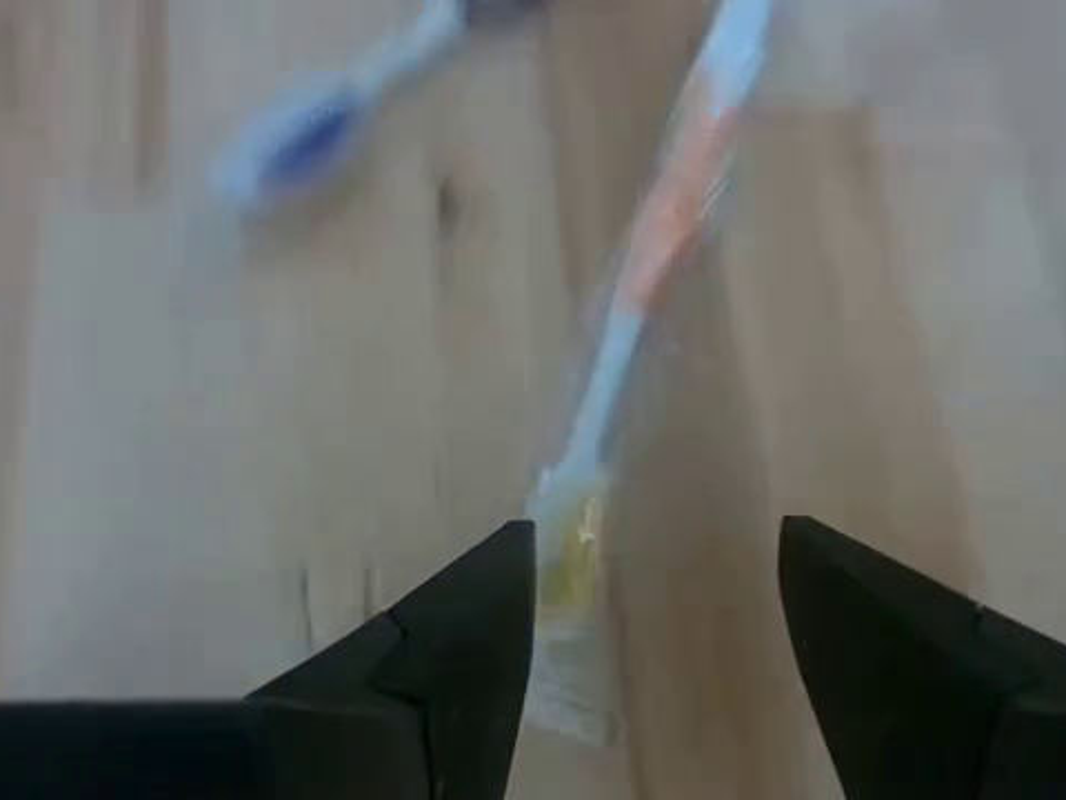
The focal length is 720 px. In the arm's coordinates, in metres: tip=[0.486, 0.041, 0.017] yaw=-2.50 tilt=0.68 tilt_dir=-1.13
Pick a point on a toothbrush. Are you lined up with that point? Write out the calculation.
Toothbrush: pixel (574, 698)
Going straight down, the gripper lands at: (631, 553)
Offset right in the picture ~ -0.011 m
Offset up in the picture ~ -0.025 m
Picture right, in the arm's axes = (cos(yaw), sin(yaw)) = (cos(-2.50), sin(-2.50)) = (-0.801, -0.598)
Picture up, in the arm's axes = (-sin(yaw), cos(yaw)) = (0.598, -0.801)
Move = offset right * picture right + offset up * picture up = -0.011 * (-0.801, -0.598) + (-0.025) * (0.598, -0.801) = (-0.006, 0.027) m
Goal = tip + move = (0.486, 0.041) + (-0.006, 0.027) = (0.480, 0.068) m
Distance to move = sqrt((-0.006)**2 + 0.027**2) = 0.028 m
Lined up (within 0.02 m)? 0.028 >= 0.02, so no
